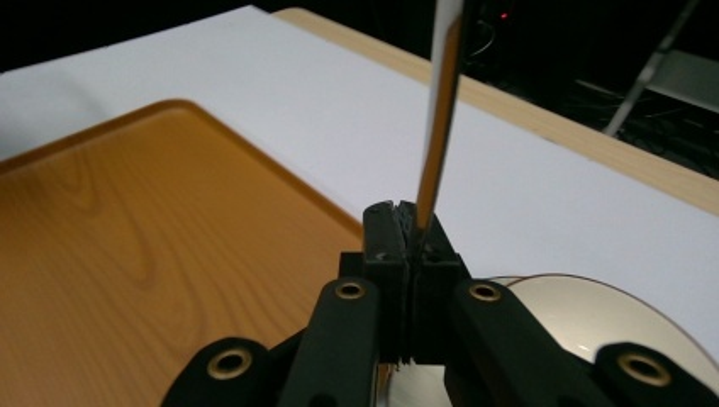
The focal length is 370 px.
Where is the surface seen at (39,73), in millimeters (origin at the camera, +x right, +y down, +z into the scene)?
(-415, -168, 476)

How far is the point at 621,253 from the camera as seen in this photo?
0.298 meters

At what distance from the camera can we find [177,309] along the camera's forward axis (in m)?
0.253

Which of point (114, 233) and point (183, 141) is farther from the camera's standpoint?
point (183, 141)

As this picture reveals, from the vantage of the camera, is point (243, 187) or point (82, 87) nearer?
point (243, 187)

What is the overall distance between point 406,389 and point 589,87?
2112 mm

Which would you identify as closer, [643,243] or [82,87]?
[643,243]

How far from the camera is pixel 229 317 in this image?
249 mm

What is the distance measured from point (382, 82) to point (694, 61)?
1.364 m

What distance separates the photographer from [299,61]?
1.687 feet

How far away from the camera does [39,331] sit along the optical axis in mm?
241

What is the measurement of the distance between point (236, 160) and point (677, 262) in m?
0.393

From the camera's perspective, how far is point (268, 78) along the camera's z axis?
481 millimetres

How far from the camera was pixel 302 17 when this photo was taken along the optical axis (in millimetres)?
663

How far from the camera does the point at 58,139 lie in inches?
14.38

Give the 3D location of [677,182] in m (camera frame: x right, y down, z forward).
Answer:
(0.342, -0.023, 0.393)

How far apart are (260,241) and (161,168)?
0.139 meters
